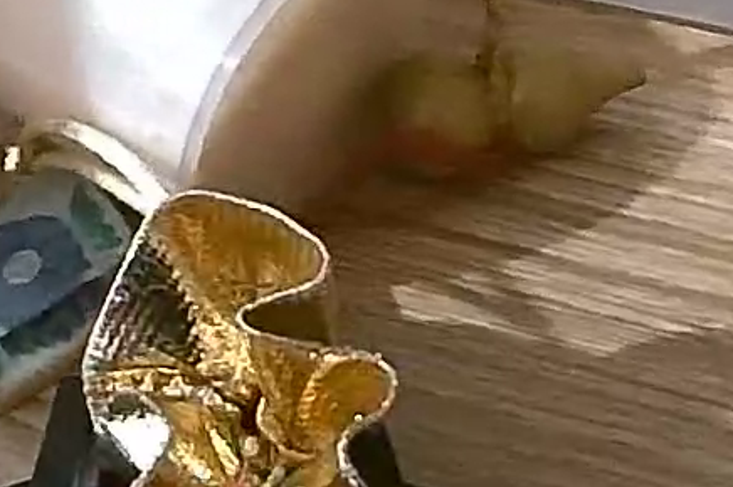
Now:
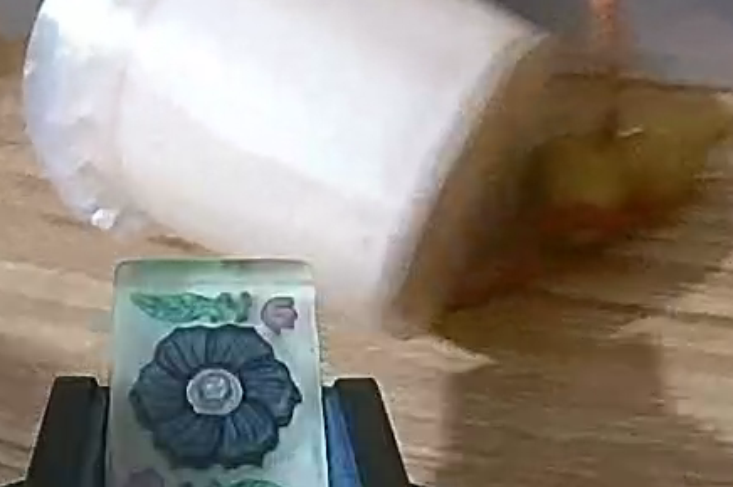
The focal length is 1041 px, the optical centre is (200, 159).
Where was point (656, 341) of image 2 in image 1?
[525, 290]
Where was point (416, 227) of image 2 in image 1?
[218, 124]
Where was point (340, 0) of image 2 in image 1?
out of view
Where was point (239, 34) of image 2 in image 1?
out of view
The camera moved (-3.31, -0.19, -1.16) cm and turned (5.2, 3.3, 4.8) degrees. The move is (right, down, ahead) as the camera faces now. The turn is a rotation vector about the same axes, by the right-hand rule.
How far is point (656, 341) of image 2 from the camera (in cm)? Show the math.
Same point in image 1: (525, 290)
Lens distortion: too large to triangulate
Depth by eye ≈ 15.5 cm
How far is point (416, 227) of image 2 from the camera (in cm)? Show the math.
Same point in image 1: (218, 124)
Lens distortion: small
Without the rotation = (218, 124) rotated by (-5.2, -3.3, -4.8) degrees = (159, 220)
Shift in x = 159 − 416 = -257 px
Pixels from centre = 159 − 200 = -41 px
Depth = (focal length × move right − pixels from centre × move ahead) / shift = (1041 × (-3.31) − (-41) × (-1.16)) / (-257) = (-3445.71 − 47.56) / (-257) = -3493.27 / (-257) = 13.6 cm
